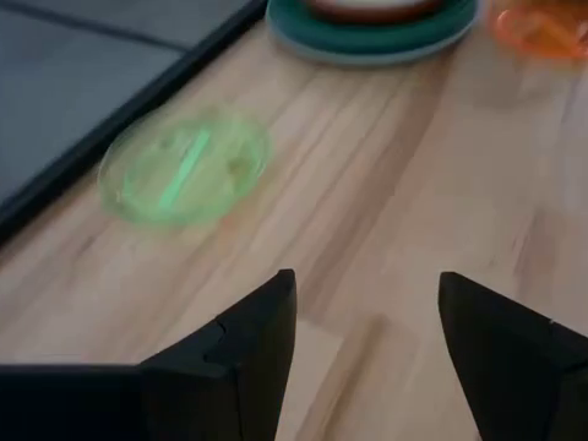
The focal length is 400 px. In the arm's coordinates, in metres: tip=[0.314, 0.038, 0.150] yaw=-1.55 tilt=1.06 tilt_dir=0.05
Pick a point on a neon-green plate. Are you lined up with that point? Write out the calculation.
Neon-green plate: pixel (183, 165)
Where the gripper would land if lowered vertically: (368, 431)
Error right in the picture ≈ -0.160 m
Error up in the picture ≈ 0.219 m
Picture right, in the arm's axes = (cos(yaw), sin(yaw)) = (cos(-1.55), sin(-1.55)) = (0.021, -1.000)
Picture up, in the arm's axes = (-sin(yaw), cos(yaw)) = (1.000, 0.021)
Move = error right · picture right + error up · picture up = -0.160 · (0.021, -1.000) + 0.219 · (1.000, 0.021) = (0.216, 0.165) m
Target = tip + move = (0.314, 0.038) + (0.216, 0.165) = (0.530, 0.203) m
Distance to move = √(0.216² + 0.165²) = 0.272 m
Lined up (within 0.02 m)? 0.272 ≥ 0.02, so no
